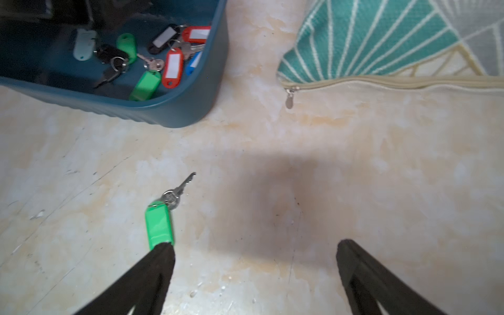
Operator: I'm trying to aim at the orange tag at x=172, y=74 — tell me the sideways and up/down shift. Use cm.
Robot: 10.0 cm to the left; 7.4 cm up
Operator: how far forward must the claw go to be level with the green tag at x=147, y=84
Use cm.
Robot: 15.7 cm
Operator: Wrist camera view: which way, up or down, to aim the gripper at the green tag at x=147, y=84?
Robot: up
